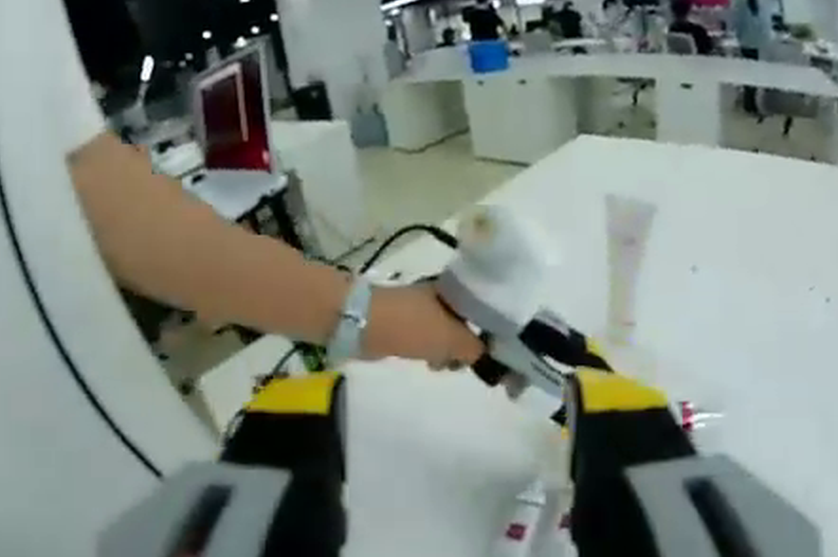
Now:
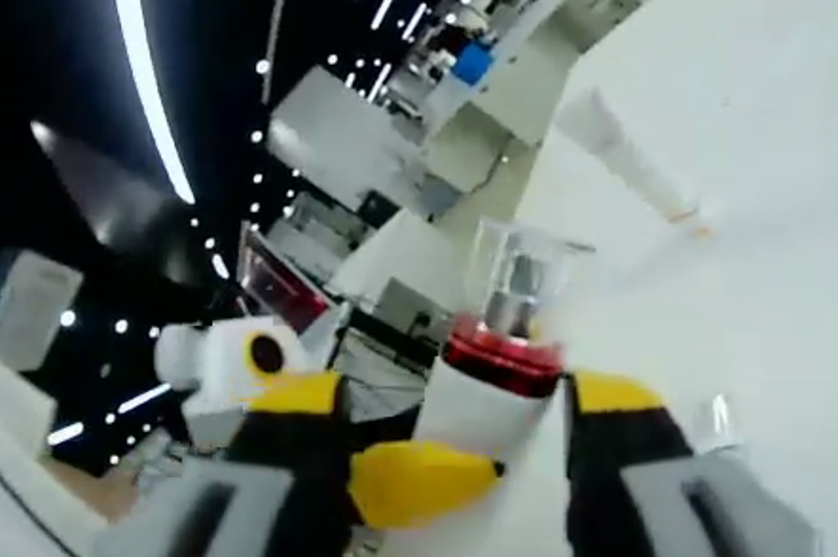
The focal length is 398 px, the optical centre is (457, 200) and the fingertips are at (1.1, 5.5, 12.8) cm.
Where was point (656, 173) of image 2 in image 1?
[635, 285]
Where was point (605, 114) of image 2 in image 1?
[645, 224]
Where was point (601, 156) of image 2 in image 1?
[616, 245]
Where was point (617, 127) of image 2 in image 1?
[644, 238]
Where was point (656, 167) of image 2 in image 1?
[637, 281]
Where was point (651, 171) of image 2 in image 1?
[634, 282]
